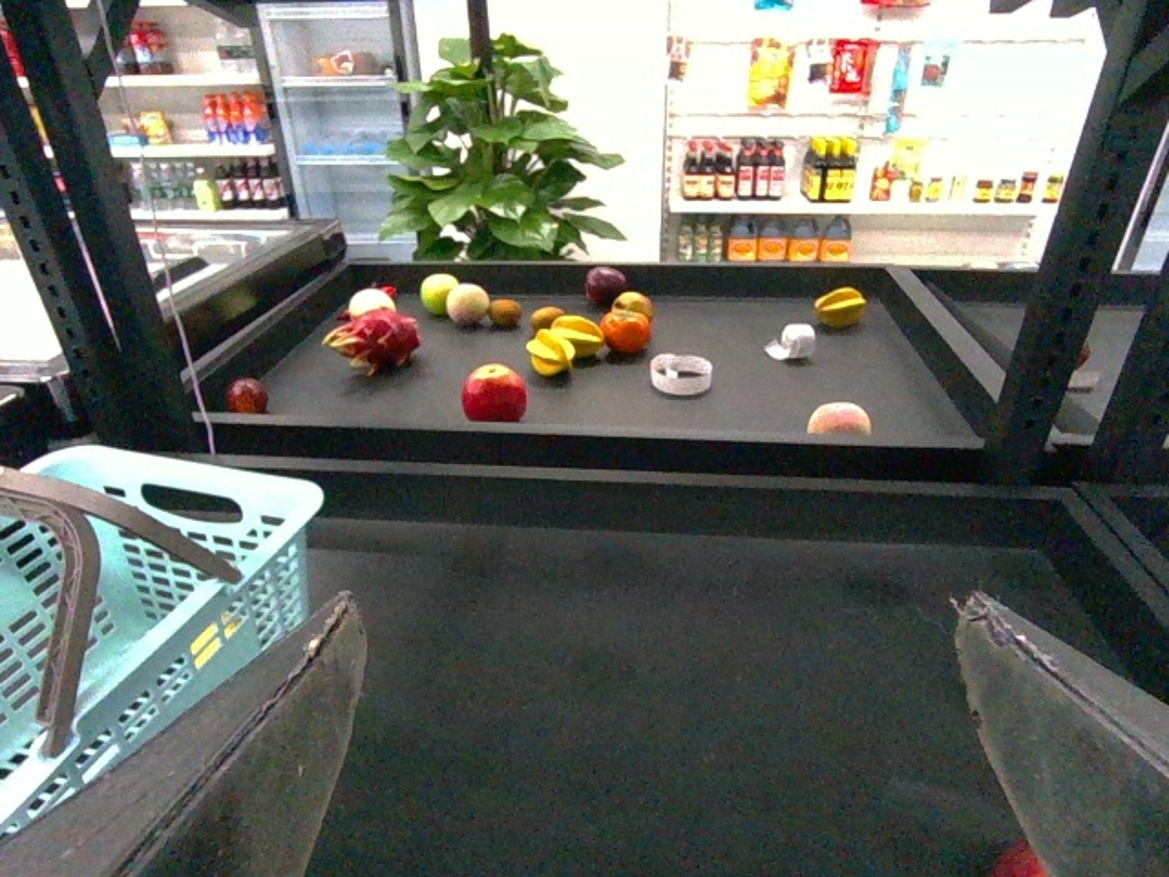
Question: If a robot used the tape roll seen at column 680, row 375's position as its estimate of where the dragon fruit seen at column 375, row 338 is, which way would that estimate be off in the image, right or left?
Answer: right

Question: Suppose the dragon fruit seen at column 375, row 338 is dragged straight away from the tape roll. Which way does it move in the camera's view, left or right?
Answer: left

